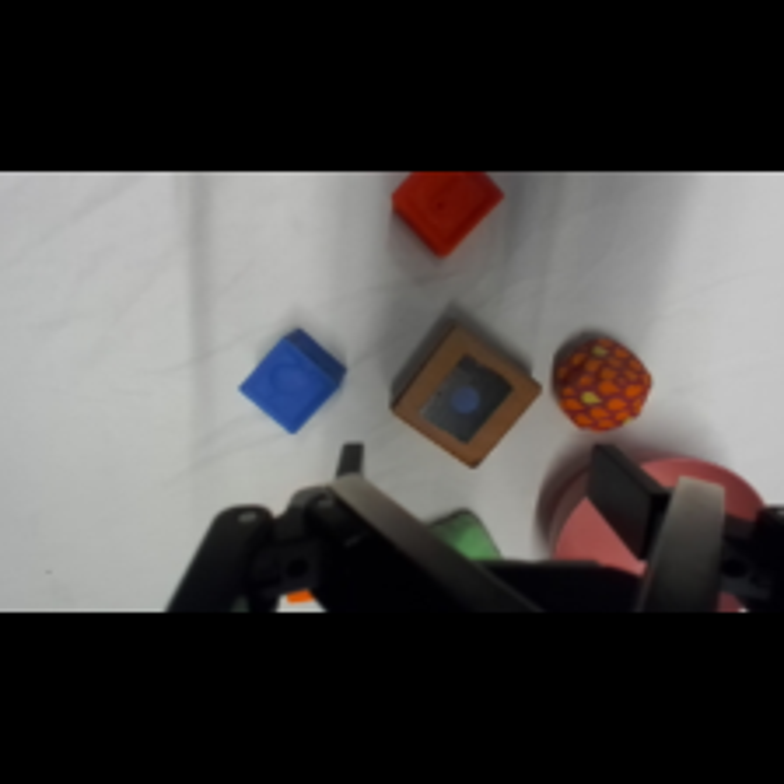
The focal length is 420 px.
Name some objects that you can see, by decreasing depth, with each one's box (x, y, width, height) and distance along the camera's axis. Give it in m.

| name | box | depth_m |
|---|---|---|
| green block | [430, 511, 74, 49] | 0.381 |
| pink bowl | [550, 458, 213, 154] | 0.376 |
| brown wooden box | [392, 326, 150, 143] | 0.328 |
| orange patterned ball | [556, 340, 95, 90] | 0.324 |
| blue cube | [242, 329, 104, 105] | 0.324 |
| orange object | [392, 172, 112, 84] | 0.310 |

